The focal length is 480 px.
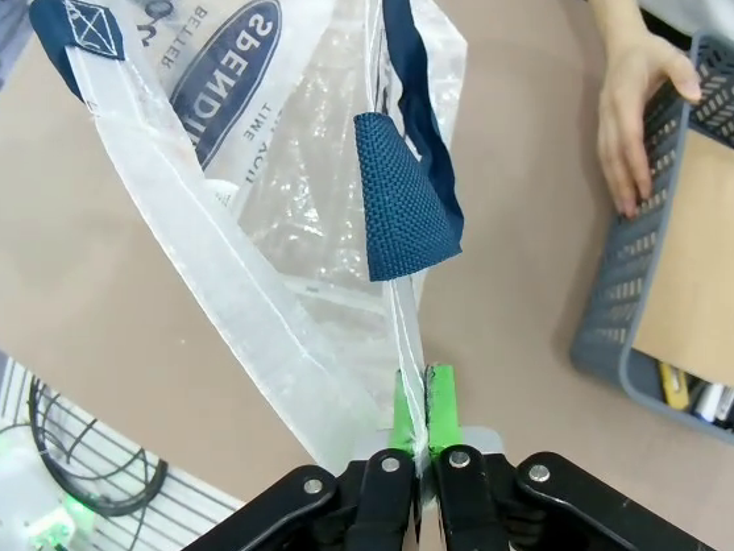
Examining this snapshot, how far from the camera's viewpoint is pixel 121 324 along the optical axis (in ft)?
1.390

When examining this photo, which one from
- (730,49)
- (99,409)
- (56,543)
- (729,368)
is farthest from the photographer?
(56,543)

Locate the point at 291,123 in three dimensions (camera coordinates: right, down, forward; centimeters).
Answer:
(-6.4, -12.8, 38.6)

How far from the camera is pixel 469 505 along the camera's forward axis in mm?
86

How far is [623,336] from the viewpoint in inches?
10.88

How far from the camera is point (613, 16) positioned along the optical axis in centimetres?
31.6

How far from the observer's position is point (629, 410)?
1.227 feet

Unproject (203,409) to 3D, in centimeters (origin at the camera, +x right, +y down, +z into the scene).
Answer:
(-15.1, 12.2, 41.0)

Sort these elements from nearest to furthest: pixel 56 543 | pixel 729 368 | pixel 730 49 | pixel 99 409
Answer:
pixel 730 49 → pixel 729 368 → pixel 99 409 → pixel 56 543

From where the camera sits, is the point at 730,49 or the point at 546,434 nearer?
the point at 730,49

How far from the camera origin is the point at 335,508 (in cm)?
9.5

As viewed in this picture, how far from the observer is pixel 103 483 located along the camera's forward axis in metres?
0.553

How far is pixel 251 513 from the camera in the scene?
0.089 m

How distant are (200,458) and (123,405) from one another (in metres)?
0.096

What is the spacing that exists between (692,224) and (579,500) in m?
0.375

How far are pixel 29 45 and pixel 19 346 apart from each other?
15.52 inches

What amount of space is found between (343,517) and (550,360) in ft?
1.094

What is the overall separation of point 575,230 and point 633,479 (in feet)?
0.786

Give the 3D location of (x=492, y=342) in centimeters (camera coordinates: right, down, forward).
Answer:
(10.5, 5.6, 38.9)

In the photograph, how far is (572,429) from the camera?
37.7 cm

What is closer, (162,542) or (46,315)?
(46,315)

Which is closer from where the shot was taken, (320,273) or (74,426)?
(320,273)

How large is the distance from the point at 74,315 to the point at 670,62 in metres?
0.581
